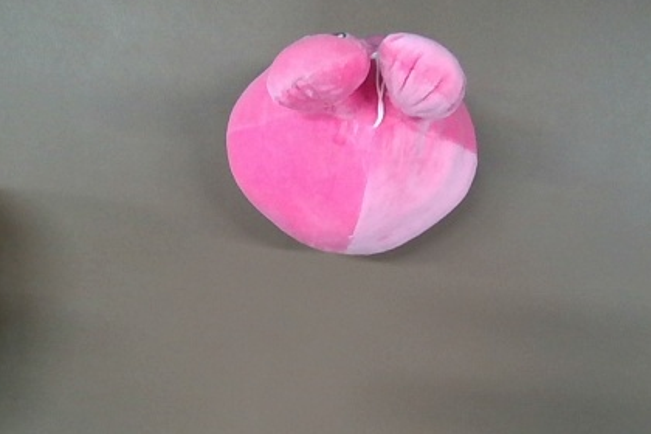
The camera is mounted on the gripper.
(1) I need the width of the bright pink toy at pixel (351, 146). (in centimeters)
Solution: 18.0cm
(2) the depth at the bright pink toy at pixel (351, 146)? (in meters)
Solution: 0.375m
